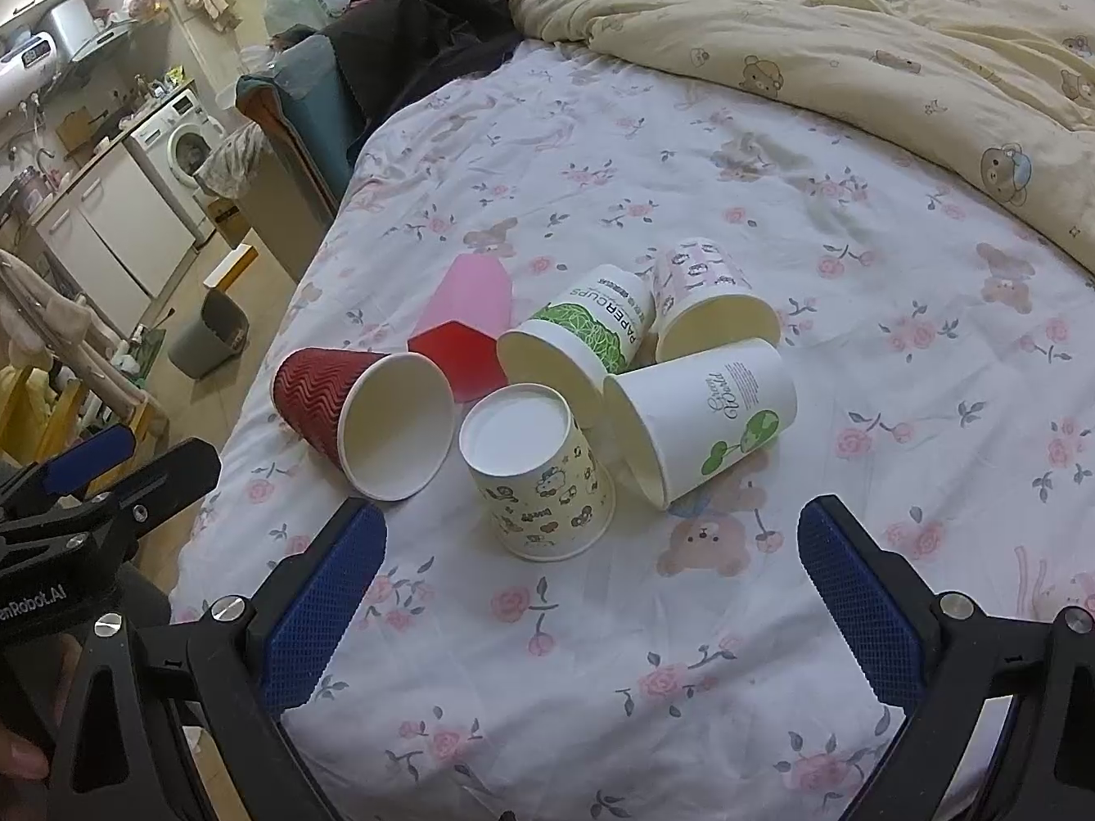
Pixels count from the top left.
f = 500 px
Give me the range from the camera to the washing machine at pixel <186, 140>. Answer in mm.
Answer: 2000
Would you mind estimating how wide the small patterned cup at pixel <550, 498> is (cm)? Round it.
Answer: 5
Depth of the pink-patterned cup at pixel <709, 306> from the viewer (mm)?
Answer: 249
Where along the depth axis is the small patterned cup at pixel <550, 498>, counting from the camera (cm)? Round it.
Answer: 22
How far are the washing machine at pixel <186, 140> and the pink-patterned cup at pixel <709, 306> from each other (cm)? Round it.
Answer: 322
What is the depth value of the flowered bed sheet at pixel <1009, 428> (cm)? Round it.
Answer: 21
